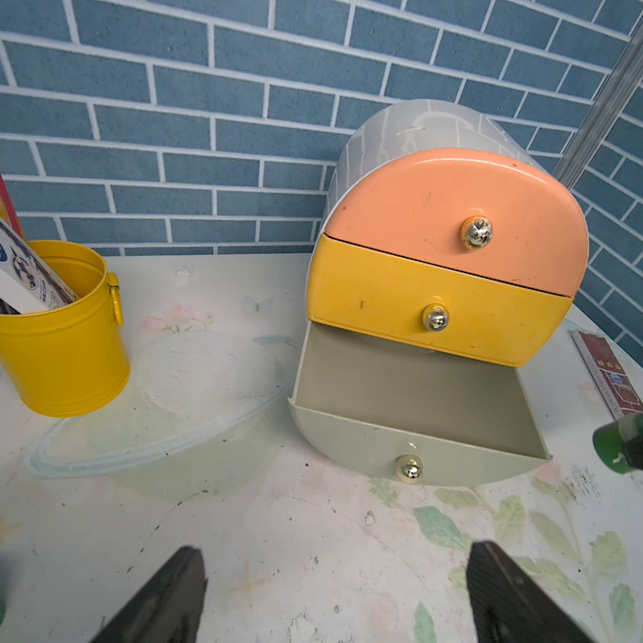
Which one's closer to my fingers, the metal knob @ (475, 233) or the yellow pencil cup @ (60, 351)? the metal knob
